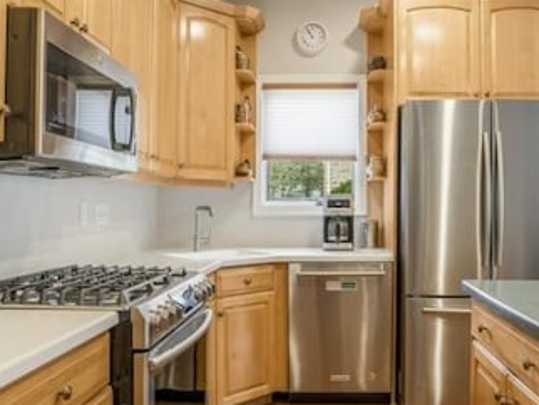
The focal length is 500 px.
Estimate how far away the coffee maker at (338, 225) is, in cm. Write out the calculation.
Edges: (339, 194), (338, 249)
True size ≈ 36.8 cm
Size in the image = √((339 − 338)² + (249 − 194)²) = 55 px
Distance = focal length × true size ÷ size in the image = 500 × 36.8 ÷ 55 = 334.5 cm
